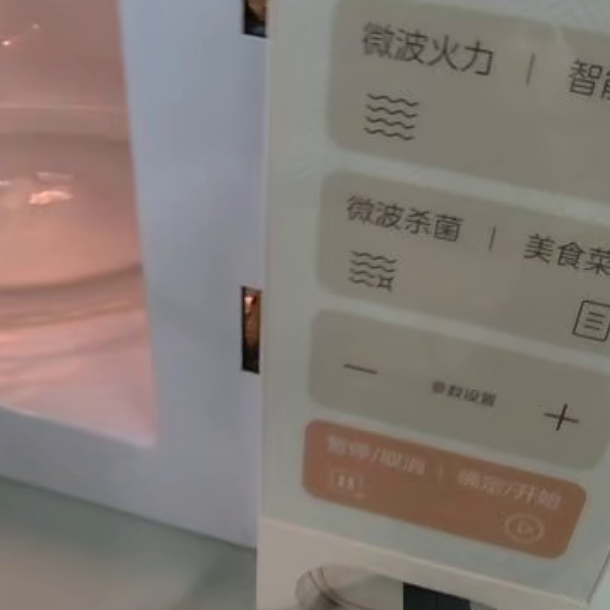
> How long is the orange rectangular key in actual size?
Around 5.9 cm
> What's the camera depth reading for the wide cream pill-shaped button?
Around 17.0 cm
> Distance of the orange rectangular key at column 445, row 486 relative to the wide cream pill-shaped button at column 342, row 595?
Around 5.1 cm
